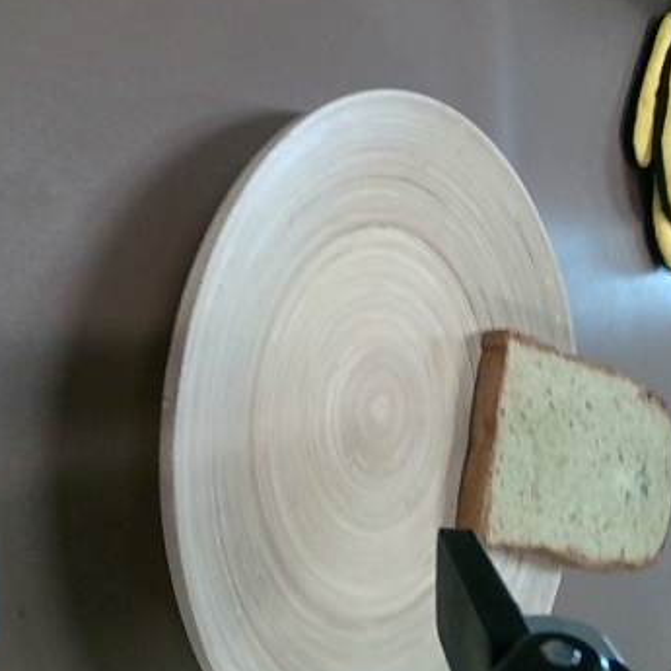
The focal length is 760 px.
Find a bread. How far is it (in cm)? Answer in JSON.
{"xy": [566, 477], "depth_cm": 41.0}
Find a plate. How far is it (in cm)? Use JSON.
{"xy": [382, 238], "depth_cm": 36.8}
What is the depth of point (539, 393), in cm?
41.3
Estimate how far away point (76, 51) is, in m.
0.277
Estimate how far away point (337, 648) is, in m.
0.323
